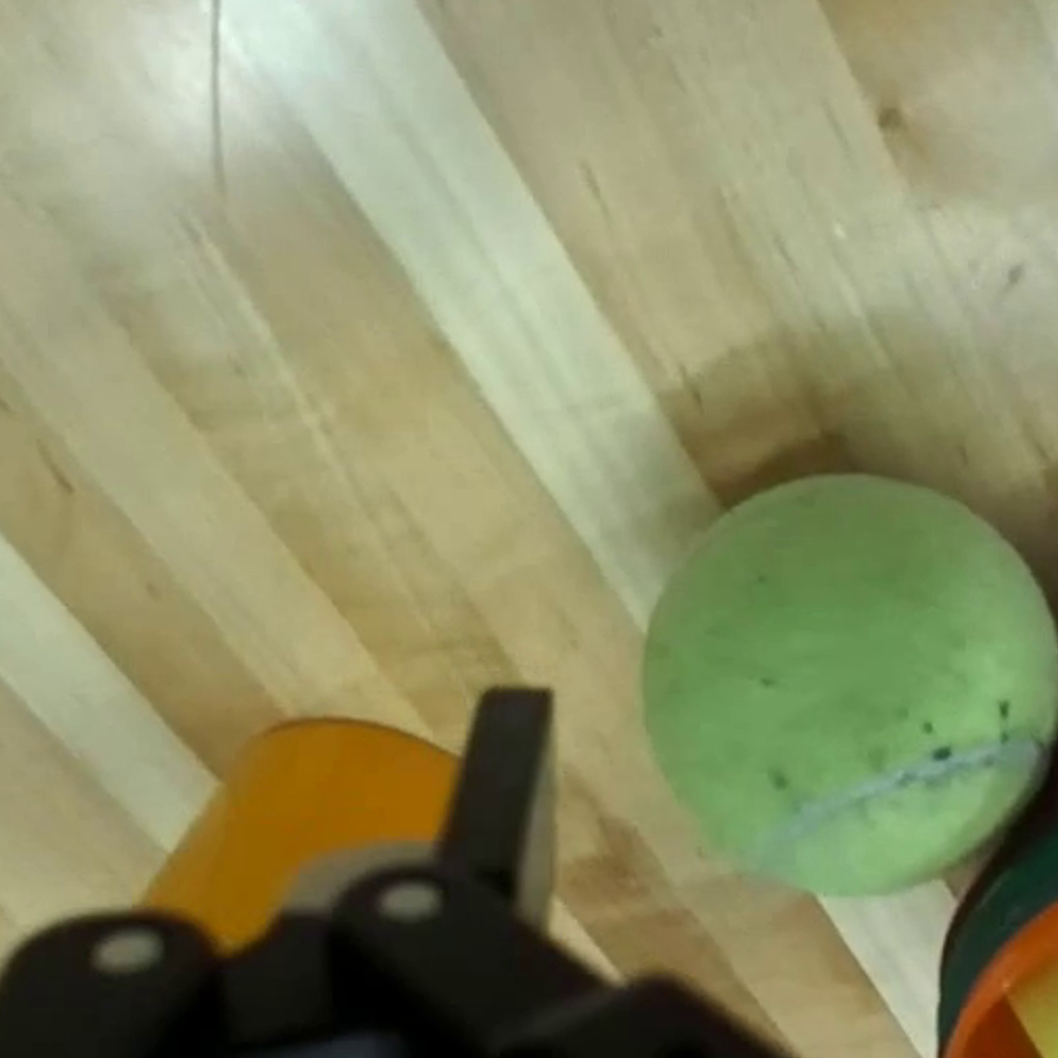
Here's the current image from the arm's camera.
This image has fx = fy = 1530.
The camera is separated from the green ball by 215 mm.
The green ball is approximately 62 mm in width.
